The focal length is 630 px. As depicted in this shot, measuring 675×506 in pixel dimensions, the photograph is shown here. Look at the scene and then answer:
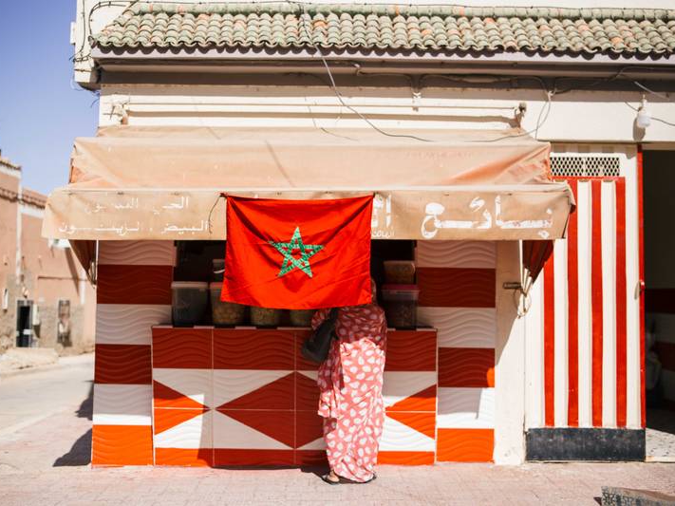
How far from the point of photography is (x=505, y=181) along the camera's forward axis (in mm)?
5807

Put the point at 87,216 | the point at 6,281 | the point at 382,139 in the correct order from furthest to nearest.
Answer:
1. the point at 6,281
2. the point at 382,139
3. the point at 87,216

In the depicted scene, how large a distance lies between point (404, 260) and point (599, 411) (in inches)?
101

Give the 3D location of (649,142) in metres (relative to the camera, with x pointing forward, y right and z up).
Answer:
(6.74, 3.35, 1.18)

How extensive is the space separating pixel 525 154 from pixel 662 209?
561 cm

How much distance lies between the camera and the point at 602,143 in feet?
22.2

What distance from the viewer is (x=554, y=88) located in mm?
6759

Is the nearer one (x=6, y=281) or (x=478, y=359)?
(x=478, y=359)

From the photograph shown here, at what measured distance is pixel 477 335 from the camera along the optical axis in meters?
6.41

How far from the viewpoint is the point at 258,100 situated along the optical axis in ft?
22.1

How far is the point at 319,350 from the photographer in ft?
19.2

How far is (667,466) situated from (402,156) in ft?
13.6

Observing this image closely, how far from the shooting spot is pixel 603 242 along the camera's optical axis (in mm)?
6620

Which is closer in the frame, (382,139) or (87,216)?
(87,216)

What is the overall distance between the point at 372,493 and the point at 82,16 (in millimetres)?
5974

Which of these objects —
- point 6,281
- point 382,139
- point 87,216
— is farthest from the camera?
point 6,281

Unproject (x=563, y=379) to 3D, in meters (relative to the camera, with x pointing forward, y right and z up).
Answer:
(6.52, 2.35, -1.31)

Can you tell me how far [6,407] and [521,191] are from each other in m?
9.86

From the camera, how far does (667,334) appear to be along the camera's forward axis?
9691 millimetres

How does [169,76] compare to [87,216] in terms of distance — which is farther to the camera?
[169,76]

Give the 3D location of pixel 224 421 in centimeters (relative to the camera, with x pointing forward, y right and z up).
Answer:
(621, -112, -167)

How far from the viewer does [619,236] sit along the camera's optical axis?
6625 millimetres

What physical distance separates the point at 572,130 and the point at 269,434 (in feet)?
14.7
